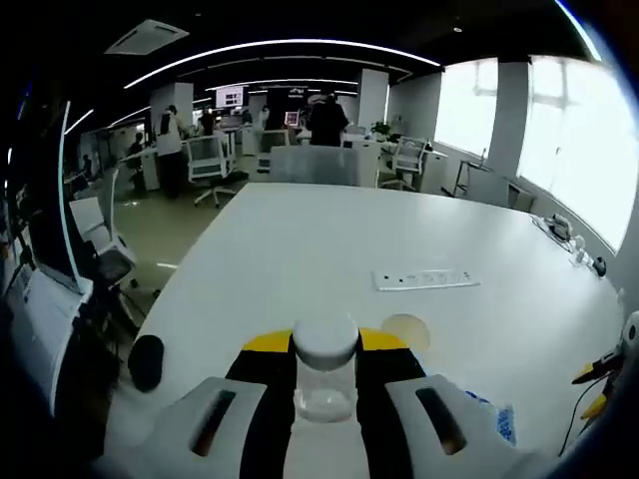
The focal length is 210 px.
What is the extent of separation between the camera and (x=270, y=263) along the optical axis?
44.2cm

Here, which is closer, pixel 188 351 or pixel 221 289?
pixel 188 351

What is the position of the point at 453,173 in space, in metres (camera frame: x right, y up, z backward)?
(2.293, 1.145, -3.144)

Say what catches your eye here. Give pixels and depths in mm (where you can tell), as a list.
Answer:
- white tabletop (329, 249): 499 mm
- clear jar (325, 371)
- power strip (425, 279): 424 mm

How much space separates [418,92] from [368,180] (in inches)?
130.98

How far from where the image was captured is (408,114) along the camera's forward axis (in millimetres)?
4640

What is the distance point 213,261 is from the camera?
0.429 m

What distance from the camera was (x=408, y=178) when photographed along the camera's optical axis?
3.266 m

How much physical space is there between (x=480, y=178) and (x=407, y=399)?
1.558 m

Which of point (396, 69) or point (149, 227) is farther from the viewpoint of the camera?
point (396, 69)

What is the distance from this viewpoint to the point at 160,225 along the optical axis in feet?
6.660

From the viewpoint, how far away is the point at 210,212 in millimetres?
2338

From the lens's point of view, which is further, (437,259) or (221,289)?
(437,259)

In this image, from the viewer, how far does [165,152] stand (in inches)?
83.72

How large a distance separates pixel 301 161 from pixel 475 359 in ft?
3.190

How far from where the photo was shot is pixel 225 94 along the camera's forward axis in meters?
2.449

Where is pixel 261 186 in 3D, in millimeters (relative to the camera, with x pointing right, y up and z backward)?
(-271, 215, -844)

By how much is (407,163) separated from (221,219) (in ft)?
9.850
